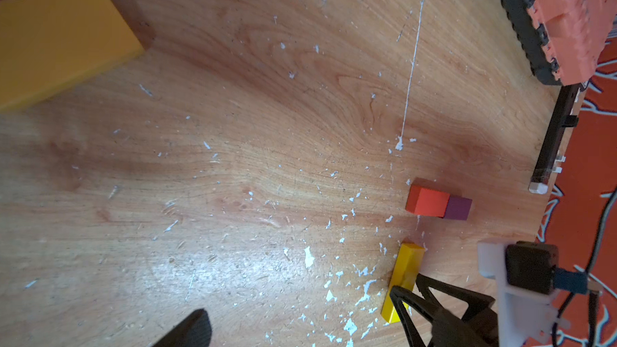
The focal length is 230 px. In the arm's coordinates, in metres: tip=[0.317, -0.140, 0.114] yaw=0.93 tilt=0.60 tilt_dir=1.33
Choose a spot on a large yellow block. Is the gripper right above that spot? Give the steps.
Large yellow block: pixel (54, 47)
Where the gripper would land: (252, 235)
Offset right in the picture: about -0.080 m
Offset up in the picture: about 0.104 m
Picture right, in the arm's axes = (cos(yaw), sin(yaw)) = (cos(0.93), sin(0.93)) = (0.598, 0.802)
Picture up, in the arm's axes = (-sin(yaw), cos(yaw)) = (-0.802, 0.598)
Move = offset right * picture right + offset up * picture up = -0.080 * (0.598, 0.802) + 0.104 * (-0.802, 0.598) = (-0.131, -0.002) m
New position = tip + move = (0.317, -0.140) + (-0.131, -0.002) = (0.186, -0.142) m
Length of the move = sqrt((-0.131)^2 + (-0.002)^2) = 0.131 m
Lined up (within 0.02 m)? 0.131 >= 0.02, so no
